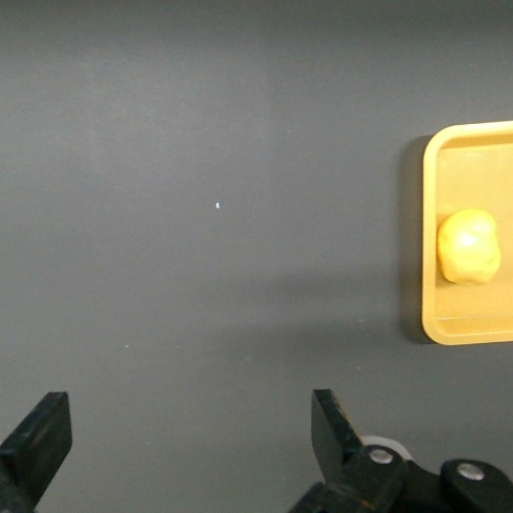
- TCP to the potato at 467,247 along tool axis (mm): 307
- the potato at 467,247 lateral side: right
